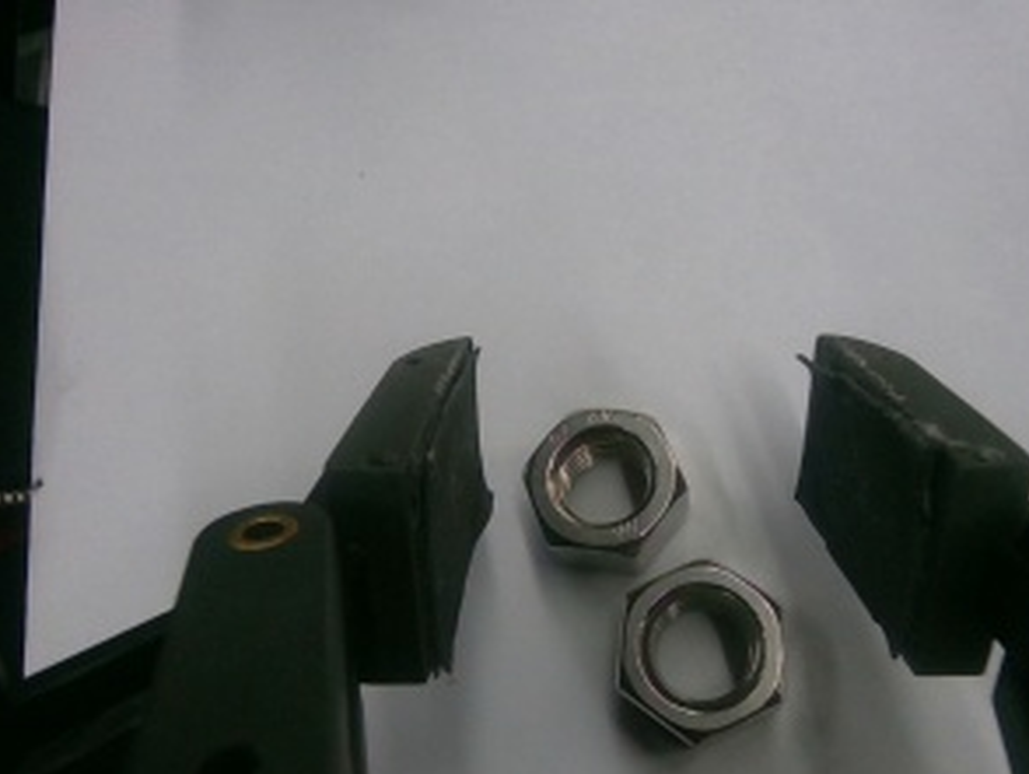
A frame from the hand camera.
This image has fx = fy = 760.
i wonder if the small silver hexagonal steel nut at pixel (701, 586) is wider than 4.9 cm
Reply YES or NO. -> NO.
Along the viewing direction, how far away is the small silver hexagonal steel nut at pixel (701, 586) in centimeters? -> 9.9
